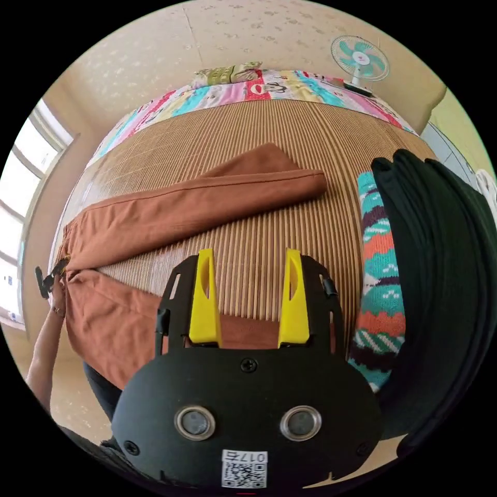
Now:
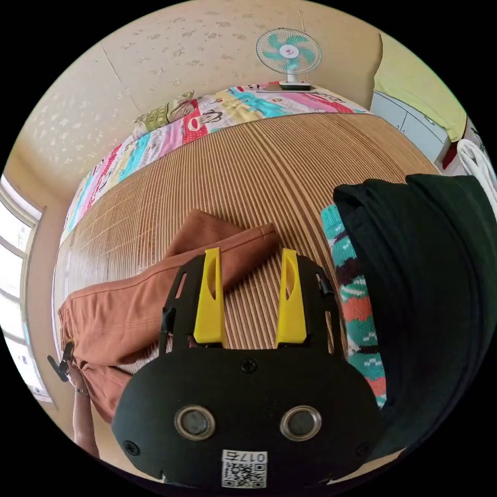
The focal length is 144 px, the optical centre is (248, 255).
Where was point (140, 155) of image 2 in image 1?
[197, 101]
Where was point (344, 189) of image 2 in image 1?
[380, 160]
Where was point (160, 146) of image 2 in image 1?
[220, 98]
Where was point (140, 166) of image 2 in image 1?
[197, 109]
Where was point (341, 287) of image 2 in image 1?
[367, 231]
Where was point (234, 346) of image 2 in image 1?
[256, 259]
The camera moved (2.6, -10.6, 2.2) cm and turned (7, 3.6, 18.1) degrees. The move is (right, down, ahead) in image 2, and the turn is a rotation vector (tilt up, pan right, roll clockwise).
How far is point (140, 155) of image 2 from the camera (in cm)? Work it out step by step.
Same point in image 1: (197, 101)
Lens distortion: too large to triangulate
Depth by eye ≈ 48.6 cm
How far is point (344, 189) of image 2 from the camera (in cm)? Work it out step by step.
Same point in image 1: (380, 160)
Lens distortion: too large to triangulate
Depth by eye ≈ 15.9 cm
